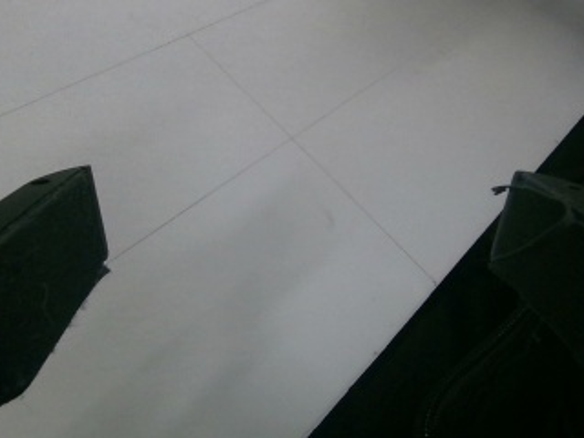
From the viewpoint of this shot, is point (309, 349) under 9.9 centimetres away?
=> no
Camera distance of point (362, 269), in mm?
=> around 196 millimetres
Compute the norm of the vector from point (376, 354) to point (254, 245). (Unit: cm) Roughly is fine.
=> around 7 centimetres
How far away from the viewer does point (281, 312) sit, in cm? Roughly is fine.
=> around 18 centimetres
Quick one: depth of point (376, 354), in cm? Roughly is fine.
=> around 18 centimetres
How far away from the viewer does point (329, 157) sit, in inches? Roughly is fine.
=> around 9 inches
